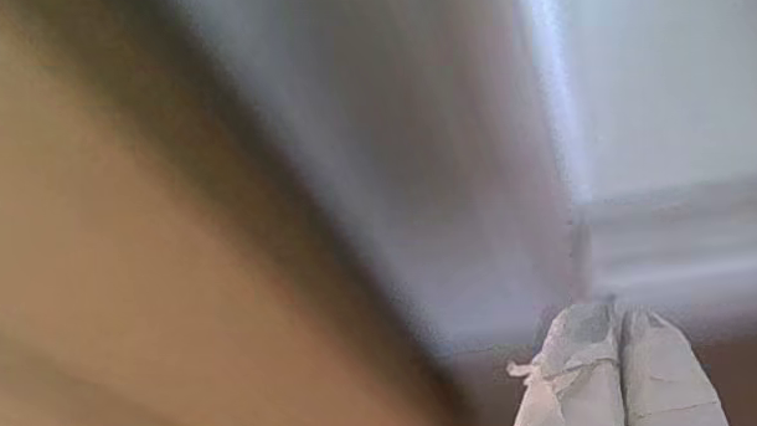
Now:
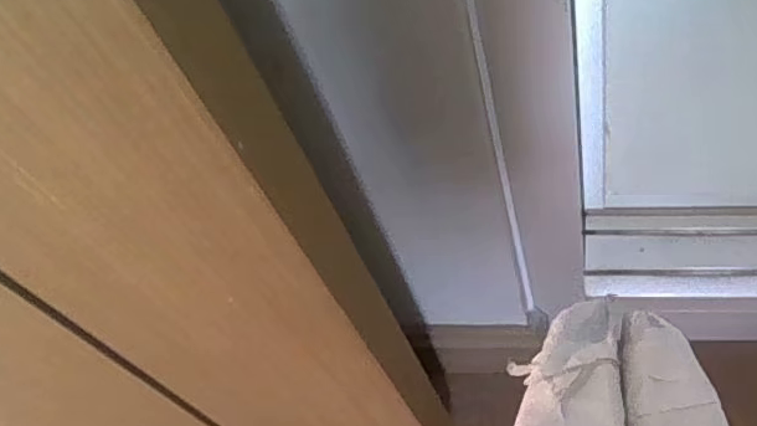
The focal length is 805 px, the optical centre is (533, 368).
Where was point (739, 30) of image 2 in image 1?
[706, 7]
